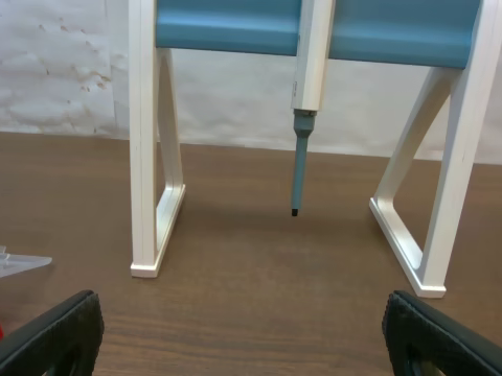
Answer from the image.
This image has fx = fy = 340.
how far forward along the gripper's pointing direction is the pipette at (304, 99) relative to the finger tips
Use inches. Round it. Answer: 8 inches
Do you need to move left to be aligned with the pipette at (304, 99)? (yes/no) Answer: no
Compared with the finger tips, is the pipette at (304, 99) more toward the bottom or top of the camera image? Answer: top
